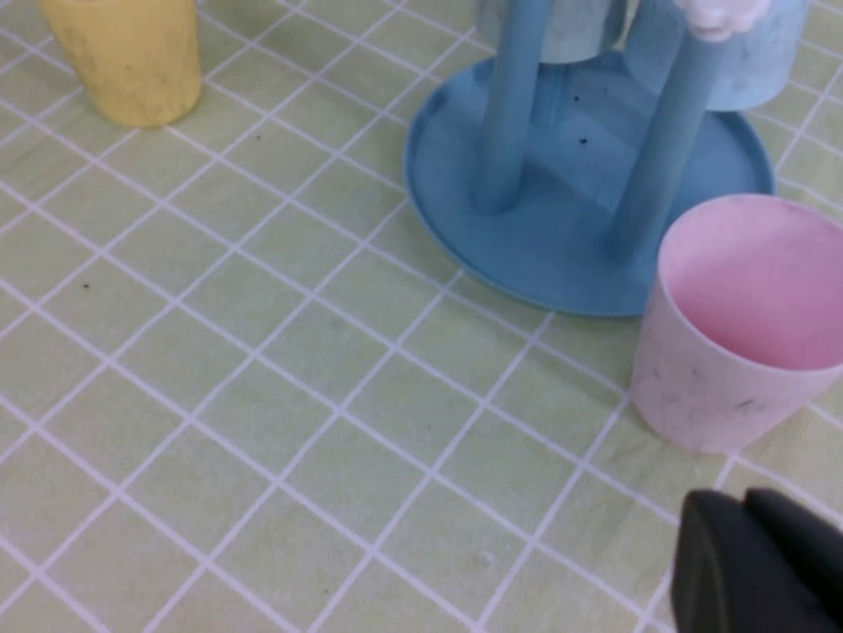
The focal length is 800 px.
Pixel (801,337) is 0.042m above the table.
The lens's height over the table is 0.306m.
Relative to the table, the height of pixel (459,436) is 0.000m.
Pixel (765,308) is 0.039m above the table.
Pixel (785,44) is 0.088m above the table.
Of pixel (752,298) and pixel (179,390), pixel (179,390) is lower.
